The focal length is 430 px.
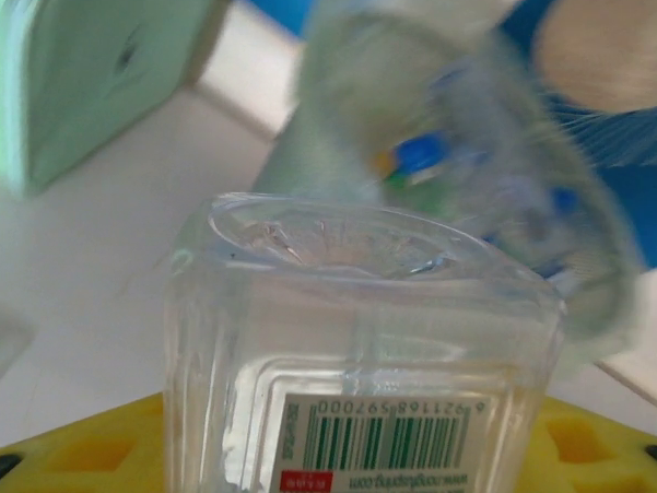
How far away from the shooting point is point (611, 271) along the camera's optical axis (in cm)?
29.9

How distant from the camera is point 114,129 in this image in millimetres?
451

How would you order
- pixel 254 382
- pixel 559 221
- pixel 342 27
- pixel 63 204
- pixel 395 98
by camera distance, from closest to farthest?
pixel 254 382
pixel 342 27
pixel 559 221
pixel 395 98
pixel 63 204

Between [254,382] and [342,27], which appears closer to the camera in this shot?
[254,382]

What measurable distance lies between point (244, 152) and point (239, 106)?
3.29 inches

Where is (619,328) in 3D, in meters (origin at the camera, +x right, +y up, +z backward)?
(0.178, -0.050, -0.264)

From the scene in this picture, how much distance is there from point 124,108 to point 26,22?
0.643 feet

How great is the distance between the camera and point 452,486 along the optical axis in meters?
0.056

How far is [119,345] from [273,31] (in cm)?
40.5

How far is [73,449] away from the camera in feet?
0.208

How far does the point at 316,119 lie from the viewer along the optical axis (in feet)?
0.774

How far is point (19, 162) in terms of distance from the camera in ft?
1.108

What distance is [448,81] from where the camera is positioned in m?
0.371

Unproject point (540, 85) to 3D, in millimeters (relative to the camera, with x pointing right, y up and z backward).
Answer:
(243, 184, -492)

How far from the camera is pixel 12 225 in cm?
37.3

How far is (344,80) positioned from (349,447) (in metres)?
0.325

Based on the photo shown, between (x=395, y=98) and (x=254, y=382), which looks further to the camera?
(x=395, y=98)

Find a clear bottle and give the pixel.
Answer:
(356, 344)
